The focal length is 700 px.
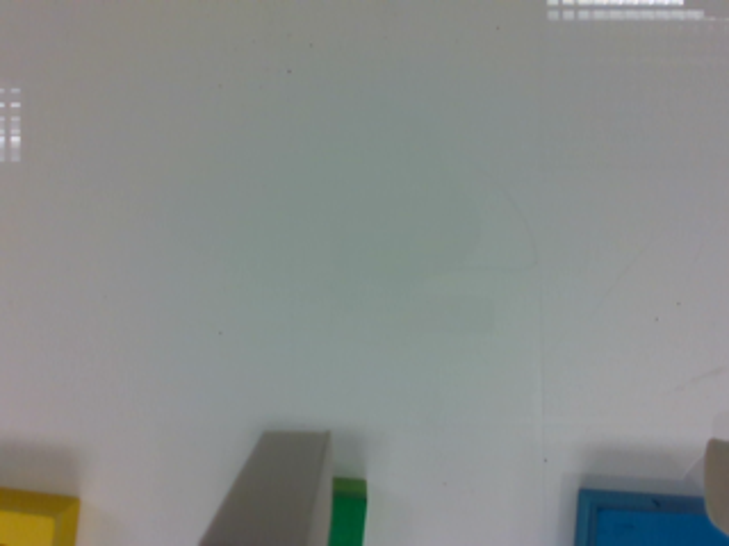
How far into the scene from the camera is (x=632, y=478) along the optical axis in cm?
36.4

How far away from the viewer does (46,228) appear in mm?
361

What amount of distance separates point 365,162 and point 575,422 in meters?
0.173

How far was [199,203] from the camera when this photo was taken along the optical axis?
0.361m

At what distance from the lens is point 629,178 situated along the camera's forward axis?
1.187 feet

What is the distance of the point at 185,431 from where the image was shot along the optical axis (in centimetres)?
36.2

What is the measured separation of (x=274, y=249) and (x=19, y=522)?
0.597 feet

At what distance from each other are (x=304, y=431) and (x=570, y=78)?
22.8 cm

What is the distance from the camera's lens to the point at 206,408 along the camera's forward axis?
0.362m

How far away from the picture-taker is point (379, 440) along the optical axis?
1.191 feet

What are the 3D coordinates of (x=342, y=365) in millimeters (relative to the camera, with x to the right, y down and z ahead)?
(-12, 49, 362)

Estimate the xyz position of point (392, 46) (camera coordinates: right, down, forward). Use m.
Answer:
(0.014, -0.116, 0.360)

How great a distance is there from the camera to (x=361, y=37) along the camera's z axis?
0.360 meters

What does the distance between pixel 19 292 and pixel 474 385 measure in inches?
9.42

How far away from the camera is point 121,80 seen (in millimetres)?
360

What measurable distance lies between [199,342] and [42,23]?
0.182m

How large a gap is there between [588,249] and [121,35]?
26.4 cm

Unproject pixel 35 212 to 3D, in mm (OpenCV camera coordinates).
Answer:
(-169, -30, 361)
